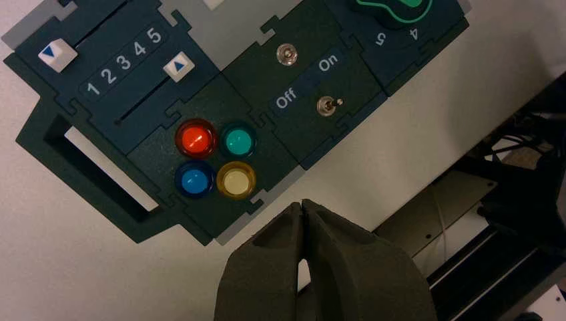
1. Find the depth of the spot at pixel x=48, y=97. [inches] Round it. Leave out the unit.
8
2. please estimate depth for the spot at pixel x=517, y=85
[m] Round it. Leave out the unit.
0.38
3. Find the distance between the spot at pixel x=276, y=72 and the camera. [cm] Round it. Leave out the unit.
23
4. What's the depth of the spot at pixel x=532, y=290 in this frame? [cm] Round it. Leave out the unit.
31
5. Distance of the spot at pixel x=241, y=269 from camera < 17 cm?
Yes
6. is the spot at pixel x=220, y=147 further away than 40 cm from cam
No
